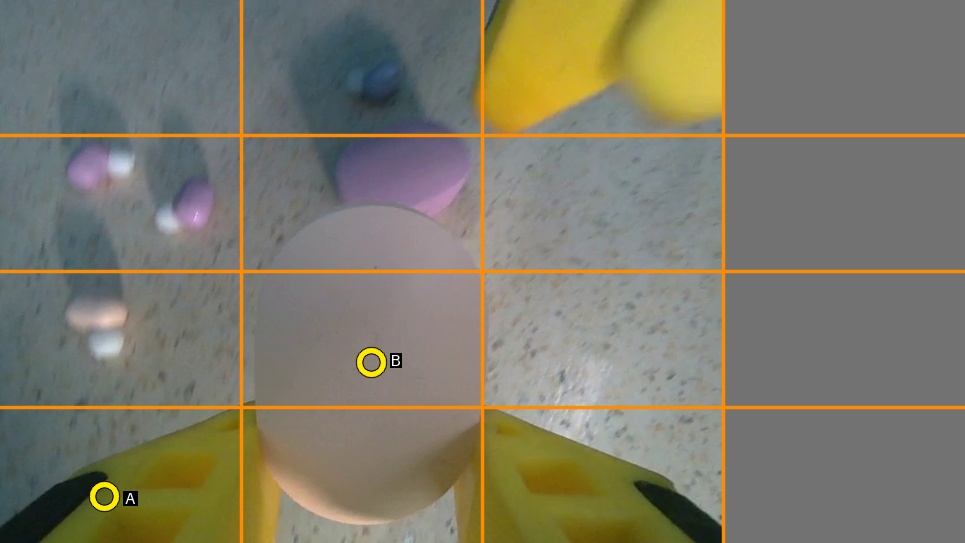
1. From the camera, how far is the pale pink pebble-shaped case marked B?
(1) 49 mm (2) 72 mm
2
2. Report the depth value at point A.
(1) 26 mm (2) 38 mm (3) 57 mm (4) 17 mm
3
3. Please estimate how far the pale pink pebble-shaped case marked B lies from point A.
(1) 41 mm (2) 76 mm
1
